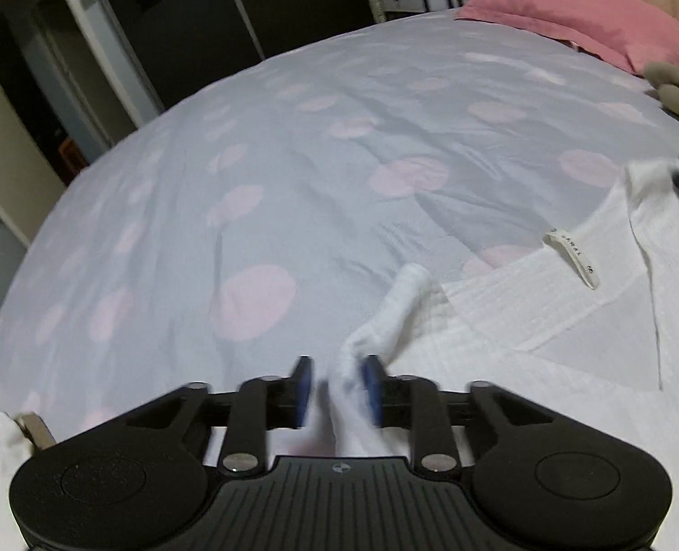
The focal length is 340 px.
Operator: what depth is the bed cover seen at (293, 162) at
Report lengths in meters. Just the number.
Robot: 0.367
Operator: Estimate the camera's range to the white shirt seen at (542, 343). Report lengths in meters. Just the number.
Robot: 0.148
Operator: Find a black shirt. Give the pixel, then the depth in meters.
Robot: Not in the image
